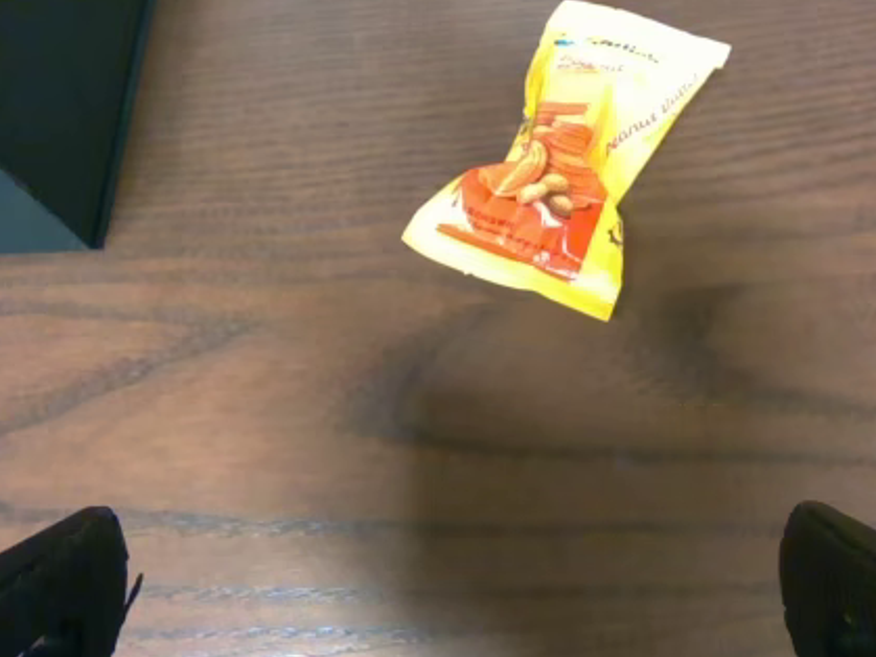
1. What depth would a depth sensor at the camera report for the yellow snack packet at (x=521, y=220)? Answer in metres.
Depth: 0.196 m.
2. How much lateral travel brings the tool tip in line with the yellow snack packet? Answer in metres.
I'd say 0.022 m to the right.
